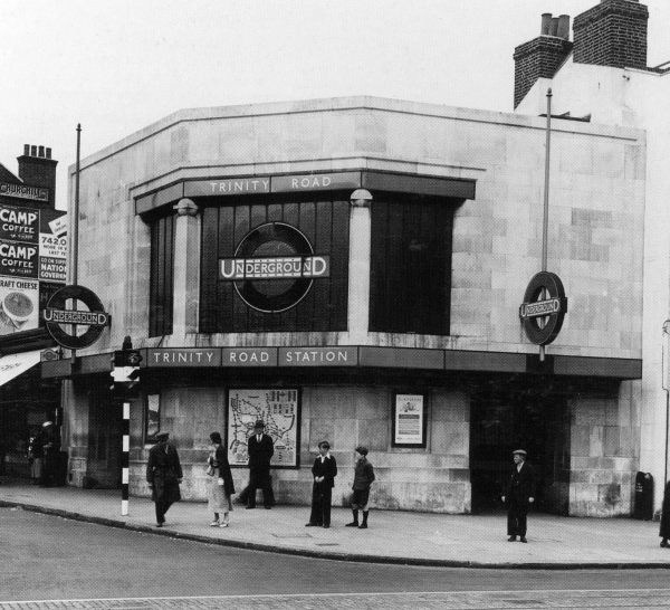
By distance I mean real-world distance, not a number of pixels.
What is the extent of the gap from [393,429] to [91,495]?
25.7ft

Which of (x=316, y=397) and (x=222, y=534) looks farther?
(x=316, y=397)

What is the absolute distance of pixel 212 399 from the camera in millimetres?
24984

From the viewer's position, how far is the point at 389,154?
79.2 ft

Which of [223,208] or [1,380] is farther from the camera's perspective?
[1,380]

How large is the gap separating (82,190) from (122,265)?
379cm

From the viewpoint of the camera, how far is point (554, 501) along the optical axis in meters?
25.7

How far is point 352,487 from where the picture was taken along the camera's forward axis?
70.2 feet

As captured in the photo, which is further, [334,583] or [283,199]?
[283,199]

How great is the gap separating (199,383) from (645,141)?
11.9m

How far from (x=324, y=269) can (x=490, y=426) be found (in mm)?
5780

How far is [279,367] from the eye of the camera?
2384 cm

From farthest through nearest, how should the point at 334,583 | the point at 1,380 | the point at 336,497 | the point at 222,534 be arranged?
the point at 1,380 > the point at 336,497 > the point at 222,534 > the point at 334,583

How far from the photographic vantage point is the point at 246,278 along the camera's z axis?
24.7 metres

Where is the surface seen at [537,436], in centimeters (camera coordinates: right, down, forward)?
(489, 316, 2650)

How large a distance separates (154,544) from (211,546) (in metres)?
0.91

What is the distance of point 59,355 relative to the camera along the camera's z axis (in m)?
29.7

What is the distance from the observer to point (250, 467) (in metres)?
23.5

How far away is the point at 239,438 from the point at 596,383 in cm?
832

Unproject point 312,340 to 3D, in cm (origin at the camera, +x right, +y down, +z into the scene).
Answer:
(-50, 77, 2408)

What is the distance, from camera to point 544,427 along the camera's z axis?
26.5 meters

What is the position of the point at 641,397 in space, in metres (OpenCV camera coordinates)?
(7.14, 2.14, 25.59)

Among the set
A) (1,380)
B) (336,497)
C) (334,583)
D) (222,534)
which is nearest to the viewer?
(334,583)
